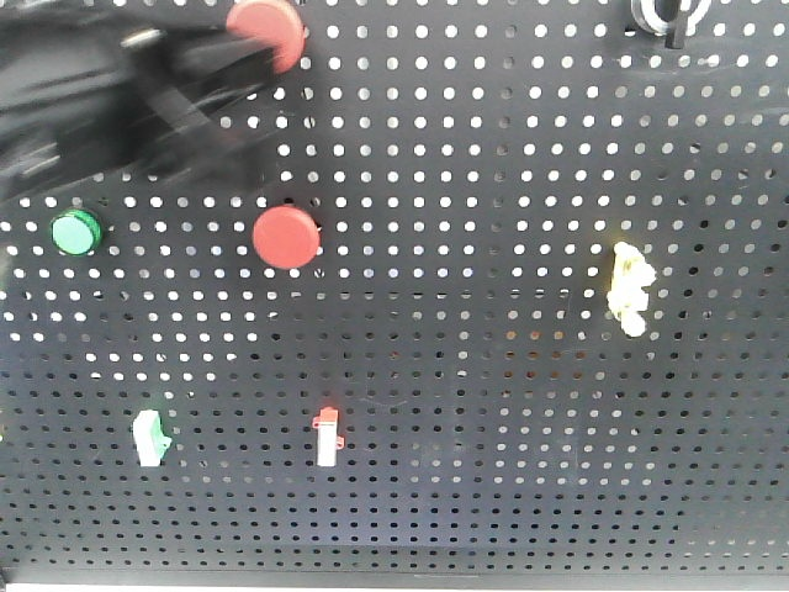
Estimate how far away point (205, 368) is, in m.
0.42
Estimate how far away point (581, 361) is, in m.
0.42
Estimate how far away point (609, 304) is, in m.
0.38
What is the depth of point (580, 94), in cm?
33.9
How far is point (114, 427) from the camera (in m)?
0.45
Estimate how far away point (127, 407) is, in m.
0.44
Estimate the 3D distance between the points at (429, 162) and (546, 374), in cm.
17.0
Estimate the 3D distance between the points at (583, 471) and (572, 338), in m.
0.12
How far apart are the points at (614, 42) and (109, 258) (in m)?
0.33
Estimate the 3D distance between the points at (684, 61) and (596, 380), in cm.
21.1
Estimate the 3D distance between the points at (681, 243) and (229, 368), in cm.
30.6
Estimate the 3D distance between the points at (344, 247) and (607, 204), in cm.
16.3
